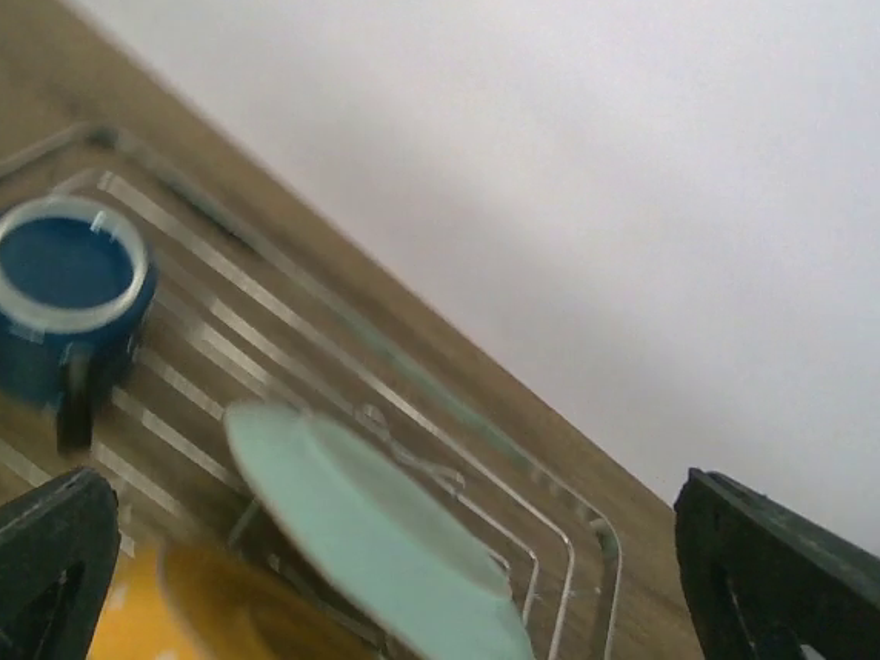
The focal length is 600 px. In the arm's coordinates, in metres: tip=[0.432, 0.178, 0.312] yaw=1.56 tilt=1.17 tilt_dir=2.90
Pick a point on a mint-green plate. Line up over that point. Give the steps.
Mint-green plate: pixel (374, 530)
Going straight down, the gripper lands at: (182, 633)
Offset right in the picture ≈ 0.066 m
Offset up in the picture ≈ 0.042 m
Picture right, in the arm's axes = (cos(yaw), sin(yaw)) = (cos(1.56), sin(1.56)) = (0.011, 1.000)
Picture up, in the arm's axes = (-sin(yaw), cos(yaw)) = (-1.000, 0.011)
Move = offset right * picture right + offset up * picture up = 0.066 * (0.011, 1.000) + 0.042 * (-1.000, 0.011) = (-0.041, 0.066) m
New position = tip + move = (0.432, 0.178) + (-0.041, 0.066) = (0.391, 0.244) m
Length of the move = sqrt((-0.041)^2 + 0.066^2) = 0.078 m
Already lined up (within 0.02 m)? 0.078 >= 0.02, so no
